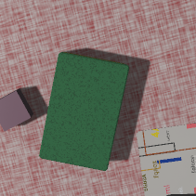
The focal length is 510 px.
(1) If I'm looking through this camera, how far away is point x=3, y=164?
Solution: About 453 millimeters from the camera.
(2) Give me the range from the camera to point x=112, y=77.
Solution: Depth: 414 millimeters.
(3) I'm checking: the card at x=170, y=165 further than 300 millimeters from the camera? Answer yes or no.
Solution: Yes
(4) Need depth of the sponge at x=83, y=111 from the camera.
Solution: Approximately 416 millimeters.
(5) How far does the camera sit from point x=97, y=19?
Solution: Close to 443 millimeters.
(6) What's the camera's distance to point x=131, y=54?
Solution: It's about 447 millimeters away.
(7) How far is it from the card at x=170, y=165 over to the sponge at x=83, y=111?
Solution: Somewhere around 99 millimeters.
